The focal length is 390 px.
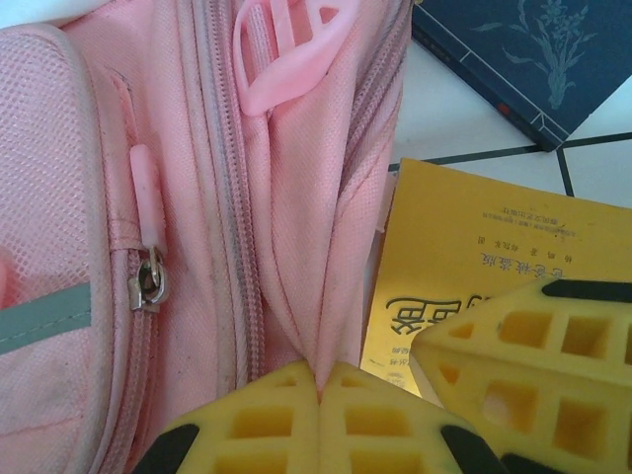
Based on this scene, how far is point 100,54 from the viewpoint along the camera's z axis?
0.386 feet

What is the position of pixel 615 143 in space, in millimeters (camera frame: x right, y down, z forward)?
(161, -51, 206)

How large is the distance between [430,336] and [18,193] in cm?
11.4

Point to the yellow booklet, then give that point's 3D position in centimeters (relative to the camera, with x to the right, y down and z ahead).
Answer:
(465,232), at (7.2, -0.3, 18.5)

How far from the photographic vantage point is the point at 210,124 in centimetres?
9.3

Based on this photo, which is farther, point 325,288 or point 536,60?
point 536,60

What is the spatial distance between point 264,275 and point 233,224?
1.4 centimetres

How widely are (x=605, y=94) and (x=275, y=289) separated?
0.673 feet

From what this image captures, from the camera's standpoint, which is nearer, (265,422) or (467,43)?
(265,422)

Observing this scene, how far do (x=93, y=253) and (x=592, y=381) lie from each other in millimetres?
109

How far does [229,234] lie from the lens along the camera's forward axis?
93mm

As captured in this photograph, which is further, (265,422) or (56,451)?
(56,451)

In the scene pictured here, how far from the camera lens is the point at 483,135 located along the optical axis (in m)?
0.207

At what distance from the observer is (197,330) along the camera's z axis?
0.099 metres

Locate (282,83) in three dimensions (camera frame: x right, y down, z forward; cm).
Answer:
(-0.7, -3.7, 9.2)

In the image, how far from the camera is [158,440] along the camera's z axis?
0.199ft

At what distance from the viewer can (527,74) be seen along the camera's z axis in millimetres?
199

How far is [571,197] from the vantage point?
0.665 feet
